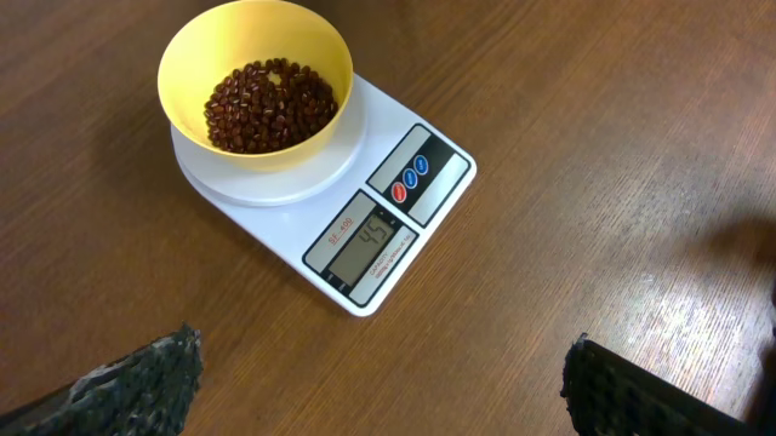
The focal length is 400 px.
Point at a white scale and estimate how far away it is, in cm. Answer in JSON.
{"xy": [346, 213], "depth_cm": 28.5}
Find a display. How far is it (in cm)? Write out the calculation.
Location: (370, 240)
Edges: (339, 278), (383, 222)
Size in pixels = sqrt((383 - 339)**2 + (278 - 222)**2) = 71 px
True size ~ 5.1 cm
Distance from the camera = focal length * true size / size in pixels = 400 * 5.1 / 71 = 28.7 cm
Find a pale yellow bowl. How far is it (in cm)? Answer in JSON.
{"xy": [249, 30], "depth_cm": 27.8}
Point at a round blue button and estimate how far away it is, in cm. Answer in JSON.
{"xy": [421, 164], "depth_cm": 30.5}
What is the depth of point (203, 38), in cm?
26.4
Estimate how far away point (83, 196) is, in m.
0.301
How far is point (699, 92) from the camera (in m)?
0.370
